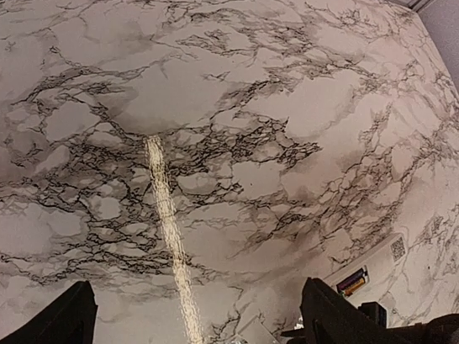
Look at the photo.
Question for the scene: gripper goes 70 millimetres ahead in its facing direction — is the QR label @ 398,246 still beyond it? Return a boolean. true
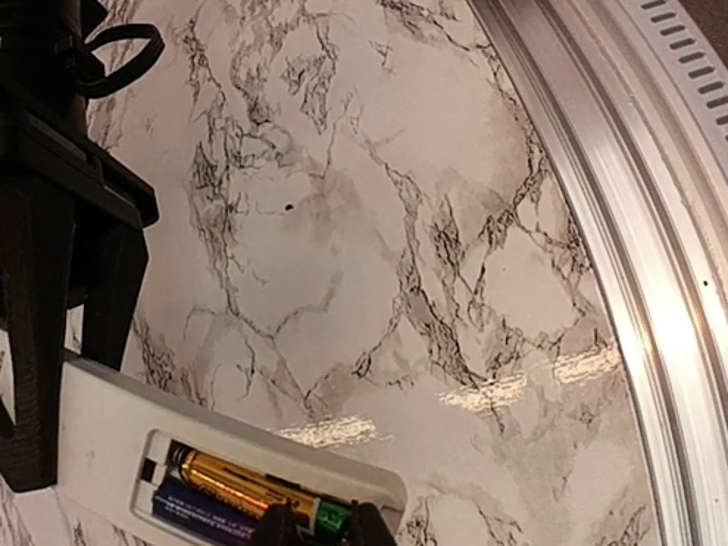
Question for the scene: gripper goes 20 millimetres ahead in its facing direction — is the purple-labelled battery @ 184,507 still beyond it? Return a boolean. false
